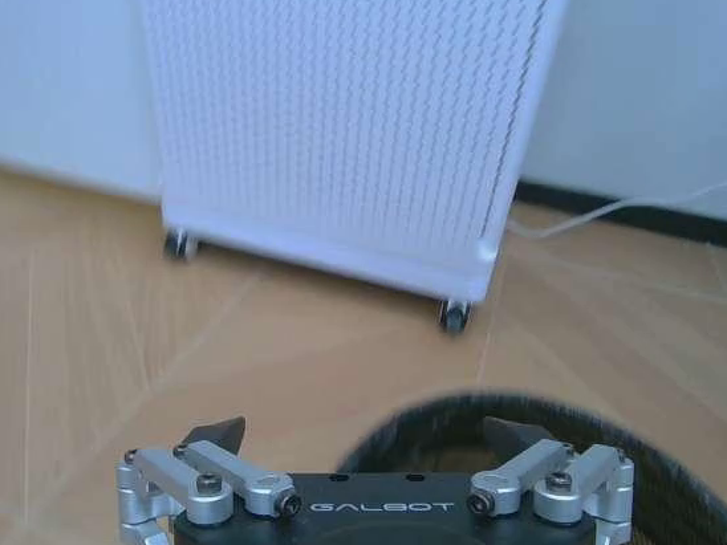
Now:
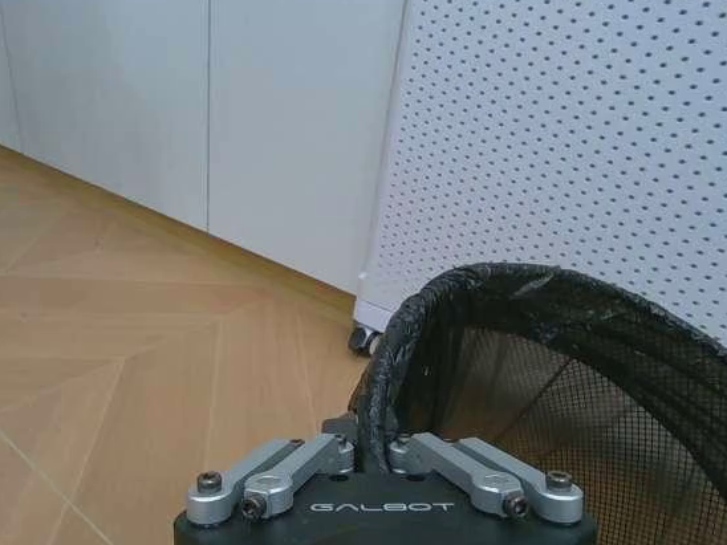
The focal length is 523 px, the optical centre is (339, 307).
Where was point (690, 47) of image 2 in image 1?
out of view
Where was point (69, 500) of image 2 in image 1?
out of view
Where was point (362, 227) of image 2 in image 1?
[150, 136]
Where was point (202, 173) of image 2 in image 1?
out of view
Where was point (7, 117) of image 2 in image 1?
out of view
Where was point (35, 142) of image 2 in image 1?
out of view
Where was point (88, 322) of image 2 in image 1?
out of view
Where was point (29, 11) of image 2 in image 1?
out of view
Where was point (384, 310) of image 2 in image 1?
[188, 217]
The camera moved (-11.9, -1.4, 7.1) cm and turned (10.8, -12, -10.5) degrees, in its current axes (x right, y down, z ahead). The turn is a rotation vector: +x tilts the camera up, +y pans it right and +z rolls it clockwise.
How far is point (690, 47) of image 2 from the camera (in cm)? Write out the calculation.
Match in image 1: out of view, so can't triangulate
Depth by eye ≈ 50.9 cm
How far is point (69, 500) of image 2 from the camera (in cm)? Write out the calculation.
Match in image 1: out of view, so can't triangulate
Depth by eye ≈ 55.8 cm
